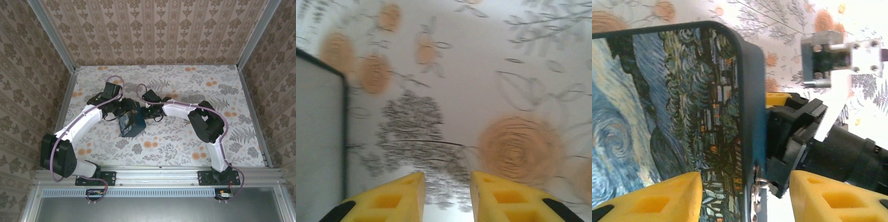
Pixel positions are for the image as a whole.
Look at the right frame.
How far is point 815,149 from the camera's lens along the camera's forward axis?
0.155 meters

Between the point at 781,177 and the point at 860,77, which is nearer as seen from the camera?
the point at 781,177

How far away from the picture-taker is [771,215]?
318 mm

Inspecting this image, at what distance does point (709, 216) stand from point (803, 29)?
0.888ft

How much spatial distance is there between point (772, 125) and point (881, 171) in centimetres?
8.1

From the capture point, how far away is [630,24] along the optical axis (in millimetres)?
178

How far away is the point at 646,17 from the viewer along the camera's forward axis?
183mm

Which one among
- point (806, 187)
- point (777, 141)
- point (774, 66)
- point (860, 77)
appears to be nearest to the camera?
point (806, 187)

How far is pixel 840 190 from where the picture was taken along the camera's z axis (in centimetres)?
7.1

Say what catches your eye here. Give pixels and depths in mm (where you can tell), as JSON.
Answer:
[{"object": "padlock", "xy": [755, 202]}, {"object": "dark blue swirl-patterned box", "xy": [677, 99], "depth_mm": 106}]

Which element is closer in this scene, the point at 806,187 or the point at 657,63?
the point at 806,187

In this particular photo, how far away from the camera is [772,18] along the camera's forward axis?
0.258m

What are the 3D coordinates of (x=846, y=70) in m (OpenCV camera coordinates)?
(0.067, -0.026, 0.128)

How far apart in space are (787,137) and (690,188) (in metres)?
0.094

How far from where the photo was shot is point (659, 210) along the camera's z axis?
0.237 feet

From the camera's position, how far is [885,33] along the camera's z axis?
41.8cm

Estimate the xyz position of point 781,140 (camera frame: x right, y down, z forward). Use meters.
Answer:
(0.031, 0.022, 0.154)

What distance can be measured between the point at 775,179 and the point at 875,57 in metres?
0.104
